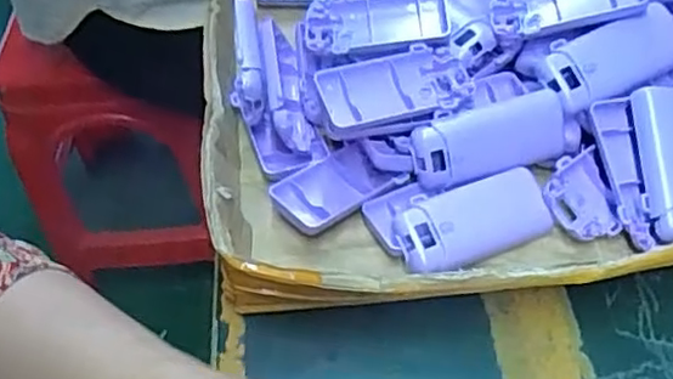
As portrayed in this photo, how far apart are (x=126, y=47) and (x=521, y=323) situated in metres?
0.646

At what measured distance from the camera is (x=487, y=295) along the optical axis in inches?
16.18

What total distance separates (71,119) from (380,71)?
2.386ft

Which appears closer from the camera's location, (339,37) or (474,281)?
(474,281)

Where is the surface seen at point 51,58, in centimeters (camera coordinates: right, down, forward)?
(-39.7, -18.2, 99.8)

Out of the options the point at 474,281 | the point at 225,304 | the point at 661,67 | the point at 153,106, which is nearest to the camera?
the point at 474,281

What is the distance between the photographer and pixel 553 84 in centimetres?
43.9

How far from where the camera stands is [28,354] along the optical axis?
29.8cm

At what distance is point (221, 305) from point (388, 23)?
219 mm

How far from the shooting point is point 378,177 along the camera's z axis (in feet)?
1.478

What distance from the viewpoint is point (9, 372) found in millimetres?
304

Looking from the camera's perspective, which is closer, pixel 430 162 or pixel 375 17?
pixel 430 162

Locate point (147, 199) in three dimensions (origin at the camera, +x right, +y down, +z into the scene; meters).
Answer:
(-0.427, 0.023, 1.614)

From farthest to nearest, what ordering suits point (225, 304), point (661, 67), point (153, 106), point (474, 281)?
point (153, 106)
point (661, 67)
point (225, 304)
point (474, 281)

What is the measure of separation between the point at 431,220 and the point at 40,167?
0.859 m

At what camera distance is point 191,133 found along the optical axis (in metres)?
1.027

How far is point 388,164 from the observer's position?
44.4cm

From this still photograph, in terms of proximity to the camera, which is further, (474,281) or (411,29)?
(411,29)

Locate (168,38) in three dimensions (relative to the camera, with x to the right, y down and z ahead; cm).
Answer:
(-19.8, -17.8, 84.3)

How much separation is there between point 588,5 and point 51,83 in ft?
2.569

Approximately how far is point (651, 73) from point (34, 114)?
0.869m

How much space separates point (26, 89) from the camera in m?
1.012

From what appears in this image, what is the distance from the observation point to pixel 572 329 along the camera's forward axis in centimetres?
39.7
